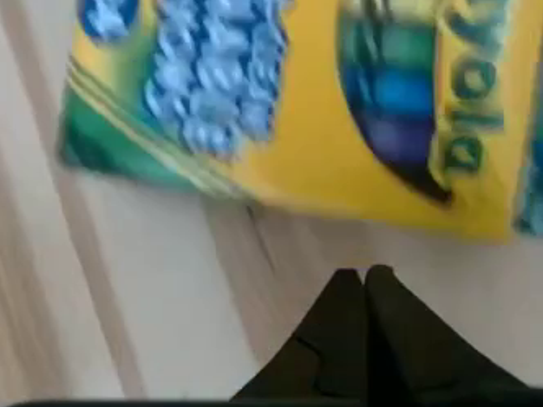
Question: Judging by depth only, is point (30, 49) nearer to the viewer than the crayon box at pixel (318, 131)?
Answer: nope

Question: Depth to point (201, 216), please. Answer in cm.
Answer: The estimated depth of point (201, 216) from the camera is 13.6cm.

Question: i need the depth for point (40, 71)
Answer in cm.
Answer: The camera sees point (40, 71) at a depth of 15.3cm.

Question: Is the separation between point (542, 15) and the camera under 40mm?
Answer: nope

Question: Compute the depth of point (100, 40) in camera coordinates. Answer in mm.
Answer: Point (100, 40) sits 106mm from the camera.

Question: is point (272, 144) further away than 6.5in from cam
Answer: nope

